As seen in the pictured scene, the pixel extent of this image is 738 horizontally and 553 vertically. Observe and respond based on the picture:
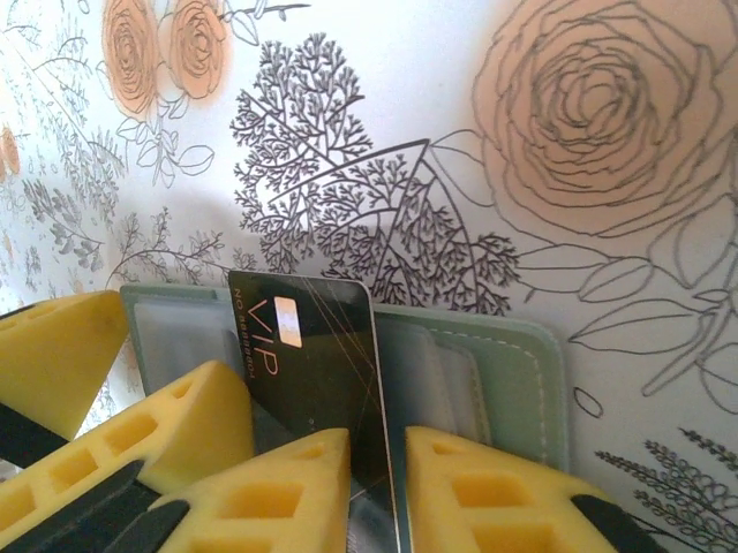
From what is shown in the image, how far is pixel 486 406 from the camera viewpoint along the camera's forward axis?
0.085 m

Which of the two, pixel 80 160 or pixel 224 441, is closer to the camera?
pixel 224 441

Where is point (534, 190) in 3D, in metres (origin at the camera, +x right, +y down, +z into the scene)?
(0.026, -0.014, 0.071)

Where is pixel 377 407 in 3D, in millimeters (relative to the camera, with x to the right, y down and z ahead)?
(1, 28, 95)

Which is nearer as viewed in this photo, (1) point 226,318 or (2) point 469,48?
(2) point 469,48

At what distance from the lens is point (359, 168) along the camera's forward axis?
0.093 meters

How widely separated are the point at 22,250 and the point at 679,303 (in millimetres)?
360

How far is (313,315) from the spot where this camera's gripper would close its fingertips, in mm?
32

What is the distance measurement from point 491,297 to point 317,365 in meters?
0.045

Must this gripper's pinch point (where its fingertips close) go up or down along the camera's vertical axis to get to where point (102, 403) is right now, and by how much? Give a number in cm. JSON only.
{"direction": "down", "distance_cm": 3.7}

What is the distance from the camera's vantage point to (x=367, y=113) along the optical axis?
89 millimetres

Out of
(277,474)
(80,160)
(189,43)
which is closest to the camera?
(277,474)

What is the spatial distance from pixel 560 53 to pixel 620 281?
34 mm

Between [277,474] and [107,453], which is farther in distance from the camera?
[107,453]

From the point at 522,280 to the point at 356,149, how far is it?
43 mm

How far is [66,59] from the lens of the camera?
7.09 inches

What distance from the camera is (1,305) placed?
379 mm

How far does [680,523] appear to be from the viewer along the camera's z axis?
6.7 centimetres

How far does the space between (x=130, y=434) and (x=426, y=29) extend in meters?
0.103

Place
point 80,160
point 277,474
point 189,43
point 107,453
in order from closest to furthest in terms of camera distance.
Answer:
point 277,474
point 107,453
point 189,43
point 80,160

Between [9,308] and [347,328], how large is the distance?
0.393 metres

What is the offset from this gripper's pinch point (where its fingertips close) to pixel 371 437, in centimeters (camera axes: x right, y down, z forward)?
(-0.1, 0.0, 0.6)

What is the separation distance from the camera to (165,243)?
0.157m

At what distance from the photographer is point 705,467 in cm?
6.4

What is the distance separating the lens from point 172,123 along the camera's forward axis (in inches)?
5.41

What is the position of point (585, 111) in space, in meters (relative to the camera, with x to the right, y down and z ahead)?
(0.030, -0.024, 0.064)

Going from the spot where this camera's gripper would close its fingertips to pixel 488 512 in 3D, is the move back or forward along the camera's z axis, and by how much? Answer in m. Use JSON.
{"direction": "back", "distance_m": 0.033}
